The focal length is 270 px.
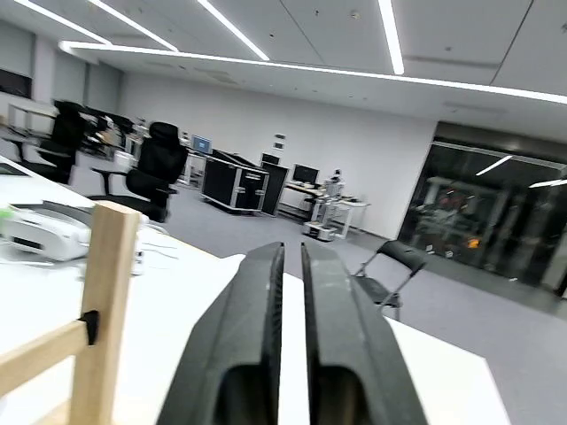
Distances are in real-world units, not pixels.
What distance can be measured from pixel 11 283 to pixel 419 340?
738 millimetres

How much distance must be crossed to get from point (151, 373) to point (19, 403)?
118 millimetres

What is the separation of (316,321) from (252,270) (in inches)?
1.00

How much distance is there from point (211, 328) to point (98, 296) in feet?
0.588

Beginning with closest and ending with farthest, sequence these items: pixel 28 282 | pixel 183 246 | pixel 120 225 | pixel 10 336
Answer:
pixel 120 225, pixel 10 336, pixel 28 282, pixel 183 246

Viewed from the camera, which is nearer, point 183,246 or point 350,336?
point 350,336

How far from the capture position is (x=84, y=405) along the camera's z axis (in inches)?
7.89

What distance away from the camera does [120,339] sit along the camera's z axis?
0.668 ft

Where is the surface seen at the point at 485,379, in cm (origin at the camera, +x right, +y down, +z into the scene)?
(37.6, 28.4, 51.4)

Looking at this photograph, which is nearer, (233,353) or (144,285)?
(233,353)

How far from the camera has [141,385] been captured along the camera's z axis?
11.98 inches

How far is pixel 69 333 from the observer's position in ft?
0.569

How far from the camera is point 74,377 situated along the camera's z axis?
200 millimetres

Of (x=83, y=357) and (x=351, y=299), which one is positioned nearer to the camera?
(x=351, y=299)

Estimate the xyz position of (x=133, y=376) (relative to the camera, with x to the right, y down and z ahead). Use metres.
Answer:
(-0.180, 0.168, 0.311)

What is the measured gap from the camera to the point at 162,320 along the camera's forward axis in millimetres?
411

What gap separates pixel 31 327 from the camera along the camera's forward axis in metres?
0.332

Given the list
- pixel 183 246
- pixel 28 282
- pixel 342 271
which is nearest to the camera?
pixel 342 271

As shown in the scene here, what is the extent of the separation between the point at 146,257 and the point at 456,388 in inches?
25.41

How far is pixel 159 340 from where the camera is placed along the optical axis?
373mm

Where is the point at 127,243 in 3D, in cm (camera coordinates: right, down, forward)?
(-11.6, 0.9, 19.3)

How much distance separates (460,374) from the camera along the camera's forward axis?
0.542 meters
